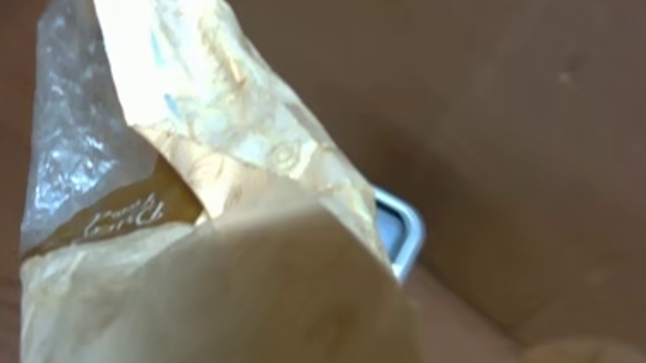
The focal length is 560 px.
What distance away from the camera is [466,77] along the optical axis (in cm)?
36.3

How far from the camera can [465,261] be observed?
0.46 meters

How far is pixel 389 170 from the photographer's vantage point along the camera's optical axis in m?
0.46

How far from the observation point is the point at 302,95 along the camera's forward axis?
0.48 m

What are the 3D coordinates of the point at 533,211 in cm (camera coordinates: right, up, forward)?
(14.1, -2.1, 38.6)

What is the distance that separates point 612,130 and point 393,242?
0.15 metres

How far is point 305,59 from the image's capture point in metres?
0.45

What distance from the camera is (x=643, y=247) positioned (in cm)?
34.7

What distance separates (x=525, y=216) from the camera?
0.39m

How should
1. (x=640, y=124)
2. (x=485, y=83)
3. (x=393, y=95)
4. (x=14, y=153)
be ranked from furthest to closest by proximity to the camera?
(x=14, y=153), (x=393, y=95), (x=485, y=83), (x=640, y=124)

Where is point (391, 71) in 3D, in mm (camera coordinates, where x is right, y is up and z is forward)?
(47, 77, 401)

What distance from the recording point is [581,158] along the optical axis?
1.122 ft

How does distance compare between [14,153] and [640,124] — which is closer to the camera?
[640,124]

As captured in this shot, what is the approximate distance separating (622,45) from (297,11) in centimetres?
22.8

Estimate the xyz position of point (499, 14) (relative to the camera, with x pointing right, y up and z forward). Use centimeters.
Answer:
(9.8, 9.4, 32.6)

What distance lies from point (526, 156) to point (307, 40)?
187mm

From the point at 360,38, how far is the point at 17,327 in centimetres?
32.2

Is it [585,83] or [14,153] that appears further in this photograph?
[14,153]

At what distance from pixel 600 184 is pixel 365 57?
6.91 inches

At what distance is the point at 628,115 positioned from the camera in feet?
1.02

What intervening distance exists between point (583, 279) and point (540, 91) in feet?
0.46

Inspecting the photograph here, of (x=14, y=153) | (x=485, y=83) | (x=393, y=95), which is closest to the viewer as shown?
(x=485, y=83)
